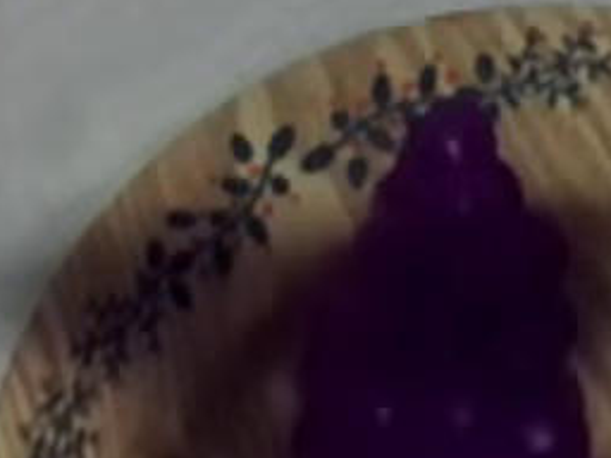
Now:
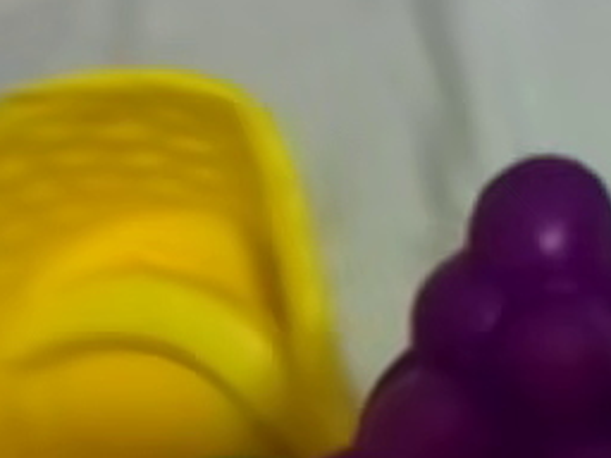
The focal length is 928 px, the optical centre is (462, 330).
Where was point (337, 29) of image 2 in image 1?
out of view
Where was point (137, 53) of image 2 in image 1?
out of view
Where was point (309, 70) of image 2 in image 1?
out of view
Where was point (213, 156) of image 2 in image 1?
out of view
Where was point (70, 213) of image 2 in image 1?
out of view
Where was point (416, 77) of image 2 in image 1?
out of view
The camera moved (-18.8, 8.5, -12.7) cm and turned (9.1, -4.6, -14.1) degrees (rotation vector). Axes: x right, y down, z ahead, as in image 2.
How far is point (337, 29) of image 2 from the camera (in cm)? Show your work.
Same point in image 1: out of view, so can't triangulate
Estimated depth ≈ 40.2 cm
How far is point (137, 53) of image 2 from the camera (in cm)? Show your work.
Same point in image 1: out of view, so can't triangulate
Estimated depth ≈ 41.3 cm
